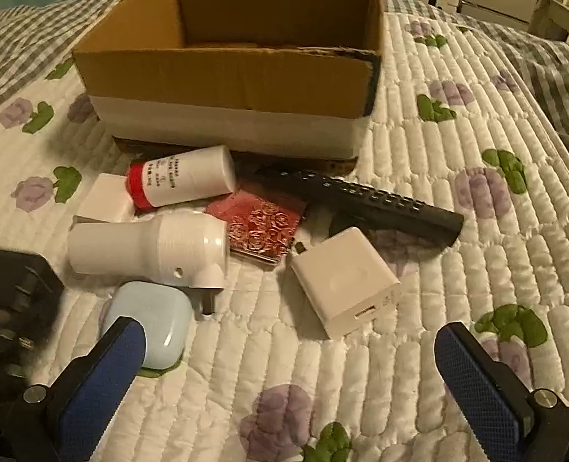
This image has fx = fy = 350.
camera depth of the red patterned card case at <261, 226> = 0.24 meters
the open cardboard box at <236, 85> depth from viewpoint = 0.20 meters
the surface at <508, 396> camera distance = 0.06 meters
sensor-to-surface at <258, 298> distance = 0.21 meters
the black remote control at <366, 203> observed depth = 0.22 meters
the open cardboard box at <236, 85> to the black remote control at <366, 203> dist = 0.11 meters
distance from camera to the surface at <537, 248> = 0.18 meters
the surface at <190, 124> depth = 0.23 meters
